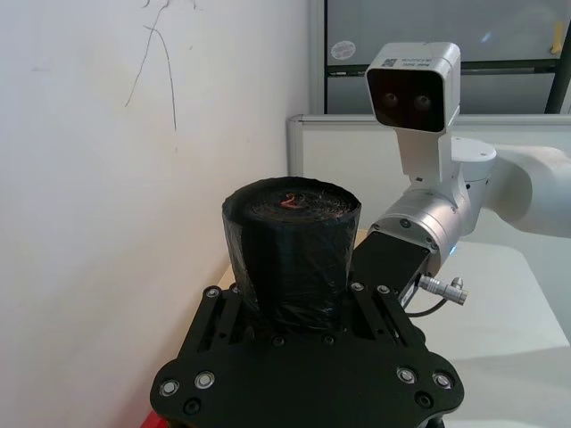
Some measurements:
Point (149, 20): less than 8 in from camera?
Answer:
No.
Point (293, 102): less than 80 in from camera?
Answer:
Yes.
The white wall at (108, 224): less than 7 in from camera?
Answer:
No.
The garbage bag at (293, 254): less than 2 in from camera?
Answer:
No.
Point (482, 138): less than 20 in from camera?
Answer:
No.
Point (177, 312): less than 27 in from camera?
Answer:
Yes.
